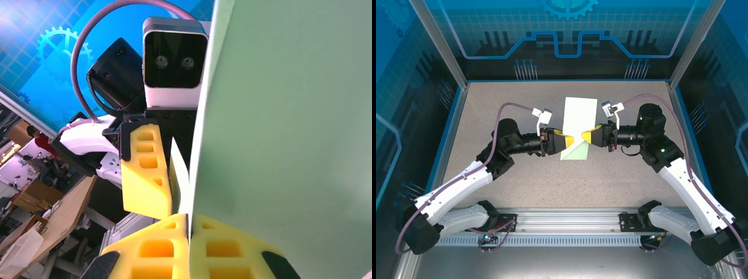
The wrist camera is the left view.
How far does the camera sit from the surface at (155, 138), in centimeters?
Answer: That's 15.1 cm.
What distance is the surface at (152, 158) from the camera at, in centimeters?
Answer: The depth is 13.8 cm.
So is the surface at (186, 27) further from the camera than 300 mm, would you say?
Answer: No.
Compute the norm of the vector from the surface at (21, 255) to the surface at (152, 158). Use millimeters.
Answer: Looks like 1860 mm.
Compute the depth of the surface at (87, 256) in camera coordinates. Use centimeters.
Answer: Its depth is about 210.4 cm.
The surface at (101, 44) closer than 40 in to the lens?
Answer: Yes.
